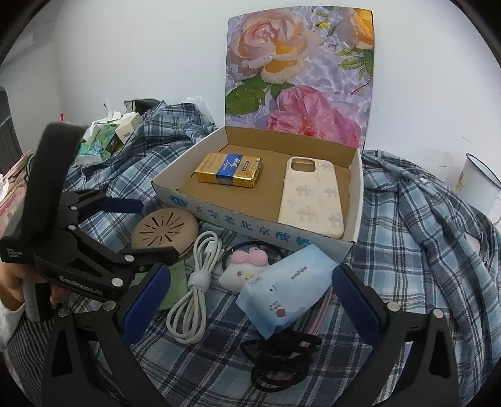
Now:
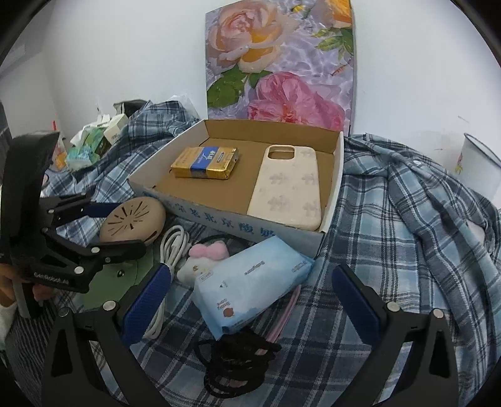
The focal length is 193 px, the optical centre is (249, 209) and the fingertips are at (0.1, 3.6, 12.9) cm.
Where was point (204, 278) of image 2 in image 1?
[253, 283]
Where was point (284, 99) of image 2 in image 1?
[304, 112]
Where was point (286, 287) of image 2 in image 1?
[325, 289]
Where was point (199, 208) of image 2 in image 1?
[232, 215]
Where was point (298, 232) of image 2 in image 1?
[330, 241]
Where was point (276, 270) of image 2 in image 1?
[317, 275]
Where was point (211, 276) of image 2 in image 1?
[260, 281]
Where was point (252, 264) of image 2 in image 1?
[296, 269]
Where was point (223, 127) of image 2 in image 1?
[244, 135]
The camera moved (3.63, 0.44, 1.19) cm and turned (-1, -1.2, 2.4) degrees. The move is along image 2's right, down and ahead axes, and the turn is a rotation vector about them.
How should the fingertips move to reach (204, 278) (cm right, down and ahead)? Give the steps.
Same point in image 1: (253, 283)
Lens distortion: small
Corrected for the turn = (253, 283) rotated by (1, 1.2, -2.4) degrees = (260, 279)
Disparity in x = 260 − 204 = 56 px
Pixels from centre = 260 − 249 = 11 px
Depth = (focal length × move right − pixels from centre × move ahead) / disparity = (193 × 3.63 − 11 × 1.19) / 56 = (700.59 − 13.09) / 56 = 687.5 / 56 = 12.3 cm
Right of the camera ≈ -3.1 cm
Down from the camera ≈ 4.7 cm
From the fingertips = (right, down, depth) − fingertips = (-3.1, 4.7, 12.3) − (0.1, 3.6, 12.9) = (-3.2, 1.1, -0.6) cm
Between the fingers? maybe
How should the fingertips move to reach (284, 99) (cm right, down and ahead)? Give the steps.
Same point in image 1: (304, 112)
Lens distortion: too large to triangulate
Depth ≈ 27.2 cm
Right of the camera ≈ 5.7 cm
Down from the camera ≈ -17.8 cm
From the fingertips = (right, down, depth) − fingertips = (5.7, -17.8, 27.2) − (0.1, 3.6, 12.9) = (5.6, -21.4, 14.3) cm
Between the fingers? no
